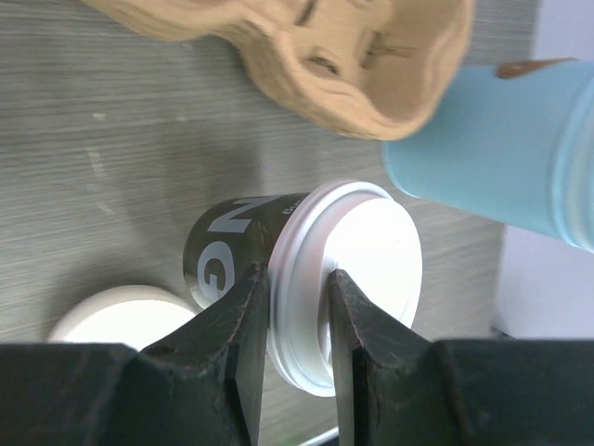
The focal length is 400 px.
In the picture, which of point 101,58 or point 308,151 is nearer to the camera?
point 101,58

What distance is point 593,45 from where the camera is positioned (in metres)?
0.349

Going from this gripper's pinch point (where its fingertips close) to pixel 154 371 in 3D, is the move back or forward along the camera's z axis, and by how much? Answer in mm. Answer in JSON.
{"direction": "back", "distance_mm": 107}

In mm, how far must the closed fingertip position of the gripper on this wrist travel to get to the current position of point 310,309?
16

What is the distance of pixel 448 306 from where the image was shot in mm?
413

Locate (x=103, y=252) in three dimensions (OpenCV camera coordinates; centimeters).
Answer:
(-11.3, 1.7, 23.8)

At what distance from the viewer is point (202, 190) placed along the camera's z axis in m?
0.256

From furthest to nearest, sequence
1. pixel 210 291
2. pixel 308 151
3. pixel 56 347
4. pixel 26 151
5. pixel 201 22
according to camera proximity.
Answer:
1. pixel 308 151
2. pixel 26 151
3. pixel 210 291
4. pixel 201 22
5. pixel 56 347

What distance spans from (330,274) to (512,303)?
425 mm

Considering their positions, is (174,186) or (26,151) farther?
(174,186)

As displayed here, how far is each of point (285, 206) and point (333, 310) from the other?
0.191 ft

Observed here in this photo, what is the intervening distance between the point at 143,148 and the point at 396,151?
0.180 meters

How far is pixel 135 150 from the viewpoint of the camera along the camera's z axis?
231 millimetres

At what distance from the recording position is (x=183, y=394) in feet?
0.159

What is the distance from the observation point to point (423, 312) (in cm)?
39.6

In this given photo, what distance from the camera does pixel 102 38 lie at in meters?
0.209

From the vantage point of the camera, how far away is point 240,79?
248 millimetres

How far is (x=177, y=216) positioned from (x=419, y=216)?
0.692 feet

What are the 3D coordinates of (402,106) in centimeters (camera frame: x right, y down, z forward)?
(5.7, -6.3, 21.6)

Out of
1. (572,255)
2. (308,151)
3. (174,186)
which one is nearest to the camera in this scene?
(174,186)

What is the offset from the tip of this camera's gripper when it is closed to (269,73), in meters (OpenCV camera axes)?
(-0.014, -0.090, 0.041)

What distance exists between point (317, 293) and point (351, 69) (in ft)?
0.497

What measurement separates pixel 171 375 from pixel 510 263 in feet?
1.565

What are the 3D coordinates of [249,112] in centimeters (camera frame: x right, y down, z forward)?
(-3.0, -7.0, 25.7)

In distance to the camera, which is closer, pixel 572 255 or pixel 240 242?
pixel 240 242

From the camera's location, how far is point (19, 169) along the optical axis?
207mm

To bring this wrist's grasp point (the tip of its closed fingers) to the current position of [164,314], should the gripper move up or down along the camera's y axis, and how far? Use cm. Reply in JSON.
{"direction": "down", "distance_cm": 3.0}
